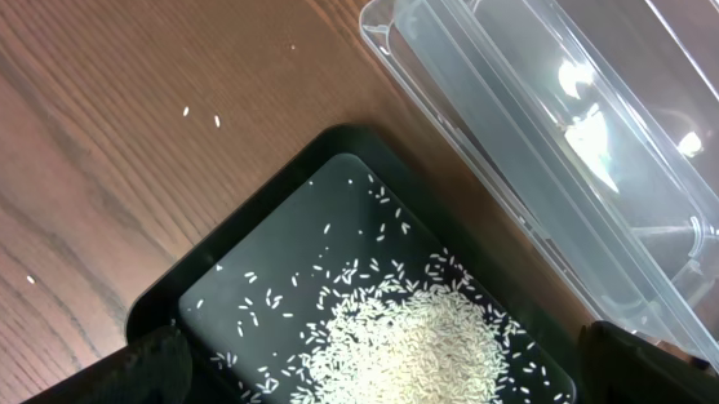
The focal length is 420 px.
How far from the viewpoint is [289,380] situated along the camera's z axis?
0.28 m

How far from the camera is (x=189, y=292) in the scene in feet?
0.91

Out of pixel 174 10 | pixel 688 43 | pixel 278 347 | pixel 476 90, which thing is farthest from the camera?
pixel 688 43

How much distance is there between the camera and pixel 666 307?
210 mm

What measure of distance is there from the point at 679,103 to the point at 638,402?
0.36 meters

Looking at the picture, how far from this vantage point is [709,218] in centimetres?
31.7

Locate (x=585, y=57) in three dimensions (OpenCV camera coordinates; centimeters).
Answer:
(18.2, -11.7, 32.6)

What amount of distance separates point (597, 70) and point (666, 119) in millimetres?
72

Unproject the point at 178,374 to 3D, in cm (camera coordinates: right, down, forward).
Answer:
(-4.1, 4.0, 9.8)

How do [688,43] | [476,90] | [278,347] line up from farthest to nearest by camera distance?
[688,43], [278,347], [476,90]

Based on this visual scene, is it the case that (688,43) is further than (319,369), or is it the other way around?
(688,43)

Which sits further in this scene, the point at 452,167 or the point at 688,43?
the point at 688,43

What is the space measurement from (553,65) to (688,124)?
12.8 centimetres

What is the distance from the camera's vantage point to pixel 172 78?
295 mm

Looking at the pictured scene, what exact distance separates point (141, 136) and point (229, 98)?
6.3 centimetres

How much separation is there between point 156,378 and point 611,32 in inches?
15.40

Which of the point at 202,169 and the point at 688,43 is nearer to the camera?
the point at 202,169

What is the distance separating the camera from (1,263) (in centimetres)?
27.4

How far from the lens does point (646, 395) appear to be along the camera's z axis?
0.214 ft

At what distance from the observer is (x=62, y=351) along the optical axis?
271 mm

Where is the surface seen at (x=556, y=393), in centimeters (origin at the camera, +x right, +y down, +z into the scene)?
(14.2, 13.7, 29.2)

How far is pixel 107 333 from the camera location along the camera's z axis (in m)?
0.27

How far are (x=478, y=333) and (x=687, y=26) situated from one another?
319mm
